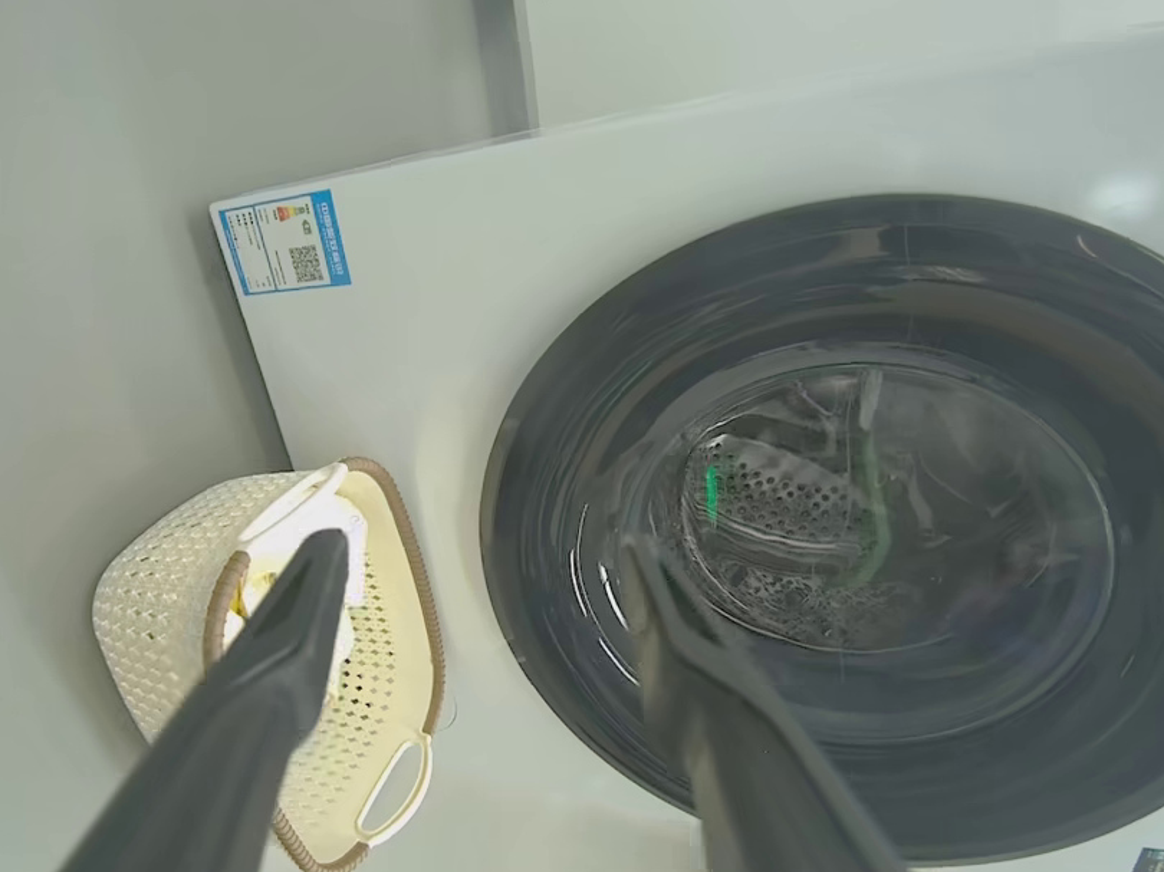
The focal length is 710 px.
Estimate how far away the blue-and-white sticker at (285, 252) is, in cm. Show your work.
True size ~ 6.4 cm
Edges: (275, 200), (293, 289)
Apparent size = sqrt((293 - 275)**2 + (289 - 200)**2) = 91 px
Depth = focal length * true size / apparent size = 710 * 6.4 / 91 = 49.9 cm
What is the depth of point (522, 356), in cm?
48.5
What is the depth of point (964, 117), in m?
0.332
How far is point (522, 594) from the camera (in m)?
0.543
